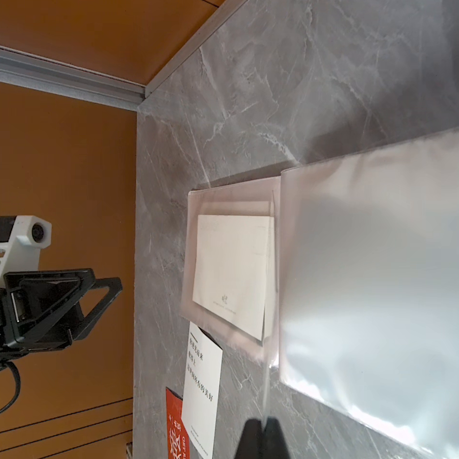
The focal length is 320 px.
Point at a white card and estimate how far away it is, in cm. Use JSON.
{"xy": [202, 361], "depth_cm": 39.7}
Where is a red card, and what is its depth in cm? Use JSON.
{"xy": [180, 452], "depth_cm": 46.6}
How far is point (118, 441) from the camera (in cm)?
73.8
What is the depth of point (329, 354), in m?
0.20
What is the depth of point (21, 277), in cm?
31.6
